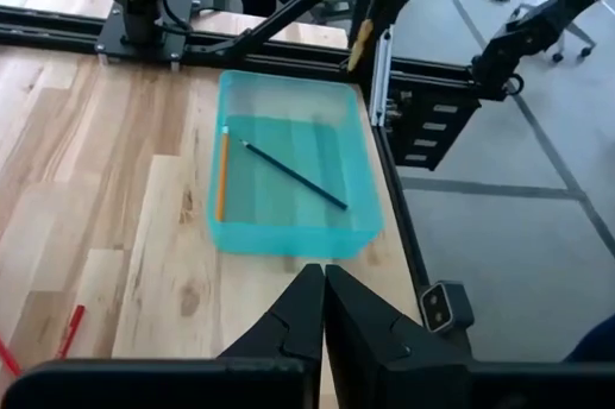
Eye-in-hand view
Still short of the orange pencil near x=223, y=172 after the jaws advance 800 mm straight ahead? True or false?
false
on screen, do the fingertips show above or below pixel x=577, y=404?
The fingertips appear above pixel x=577, y=404 in the photo.
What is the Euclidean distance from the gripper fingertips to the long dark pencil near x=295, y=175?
About 412 mm from the long dark pencil near x=295, y=175.
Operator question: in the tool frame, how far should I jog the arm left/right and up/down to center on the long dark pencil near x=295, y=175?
In gripper coordinates, pointing the fingers straight at the long dark pencil near x=295, y=175 calls for a shift of 10 mm left and 68 mm down.
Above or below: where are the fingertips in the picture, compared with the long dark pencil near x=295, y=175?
The fingertips appear below the long dark pencil near x=295, y=175 in the picture.
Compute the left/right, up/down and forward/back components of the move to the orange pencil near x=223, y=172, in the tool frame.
In the end effector's frame, the offset from the fingertips to the orange pencil near x=223, y=172 is 104 mm left, 61 mm down and 392 mm forward.
